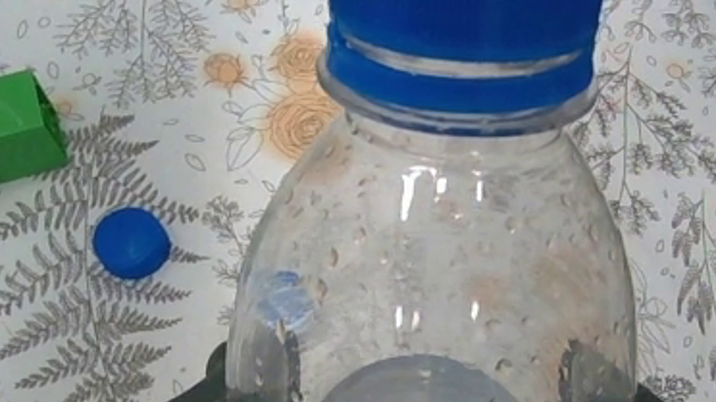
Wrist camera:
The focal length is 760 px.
Prompt: Is the blue bottle cap at x=129, y=239 slimmer than 2 cm? Return JSON.
Response: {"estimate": false}

Prompt: I need the green block at x=0, y=120 at the blue bottle cap at x=129, y=239. Do I move it left or right in the picture? Return JSON.
Response: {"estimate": "right"}

